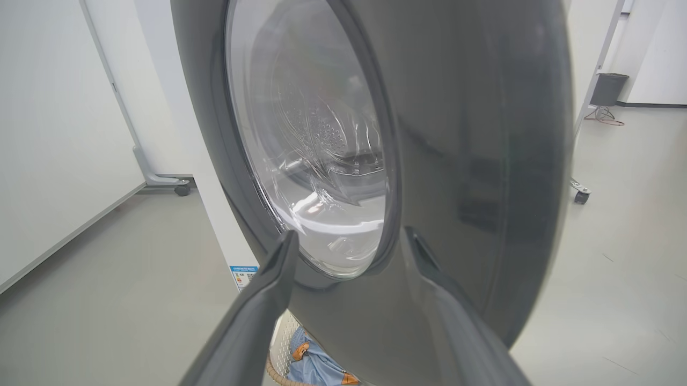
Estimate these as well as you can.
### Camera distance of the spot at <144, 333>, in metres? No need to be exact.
0.62 m

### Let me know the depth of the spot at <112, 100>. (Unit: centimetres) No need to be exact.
99 cm

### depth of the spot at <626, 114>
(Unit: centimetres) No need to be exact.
222 cm

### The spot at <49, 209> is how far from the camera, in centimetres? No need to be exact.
79 cm

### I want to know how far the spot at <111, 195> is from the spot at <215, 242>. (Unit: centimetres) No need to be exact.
51 cm

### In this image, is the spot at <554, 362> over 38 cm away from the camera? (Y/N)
Y

